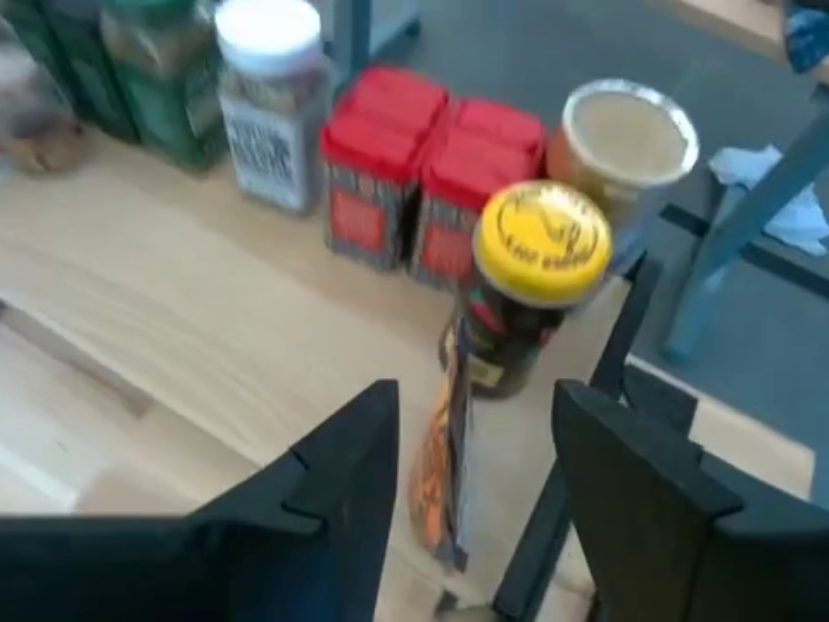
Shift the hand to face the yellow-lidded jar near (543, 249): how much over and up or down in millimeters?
Right 30 millimetres; up 5 millimetres
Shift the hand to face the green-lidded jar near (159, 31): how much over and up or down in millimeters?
Left 132 millimetres; up 83 millimetres
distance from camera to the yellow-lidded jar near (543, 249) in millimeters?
198 millimetres
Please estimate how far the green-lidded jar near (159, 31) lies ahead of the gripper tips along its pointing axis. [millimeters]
181 millimetres
